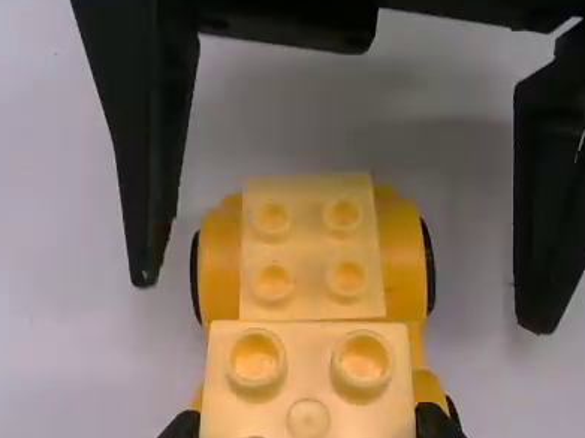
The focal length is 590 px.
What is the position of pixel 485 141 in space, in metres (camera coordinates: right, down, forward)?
(0.066, -0.026, 0.197)

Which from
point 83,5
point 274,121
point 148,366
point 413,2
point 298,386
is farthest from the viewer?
point 274,121

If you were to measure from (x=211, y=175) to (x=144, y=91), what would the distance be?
0.245 ft

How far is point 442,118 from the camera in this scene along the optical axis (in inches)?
7.98

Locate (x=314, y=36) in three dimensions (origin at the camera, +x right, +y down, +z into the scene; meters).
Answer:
(0.006, -0.050, 0.160)

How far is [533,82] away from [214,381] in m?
0.129

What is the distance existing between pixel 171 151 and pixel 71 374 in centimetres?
7.1

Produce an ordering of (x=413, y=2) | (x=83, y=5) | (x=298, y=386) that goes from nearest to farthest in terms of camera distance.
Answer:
(x=298, y=386) → (x=83, y=5) → (x=413, y=2)

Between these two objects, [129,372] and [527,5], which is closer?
[527,5]

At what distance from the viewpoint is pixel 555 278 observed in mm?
134

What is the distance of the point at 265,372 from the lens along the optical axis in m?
0.092

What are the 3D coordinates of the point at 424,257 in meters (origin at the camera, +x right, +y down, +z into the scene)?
(0.032, 0.009, 0.141)

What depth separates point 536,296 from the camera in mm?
141

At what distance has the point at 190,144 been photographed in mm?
204

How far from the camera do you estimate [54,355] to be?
16.7 cm

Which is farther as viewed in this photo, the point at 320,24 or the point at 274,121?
the point at 274,121

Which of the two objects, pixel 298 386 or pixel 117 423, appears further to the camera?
pixel 117 423

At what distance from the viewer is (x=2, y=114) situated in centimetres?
21.8

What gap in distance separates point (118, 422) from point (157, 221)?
0.195 feet

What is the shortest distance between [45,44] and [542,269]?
203 millimetres

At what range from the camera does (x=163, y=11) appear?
0.123 m

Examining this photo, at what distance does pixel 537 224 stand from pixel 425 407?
0.265 ft

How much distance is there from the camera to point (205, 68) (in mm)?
223
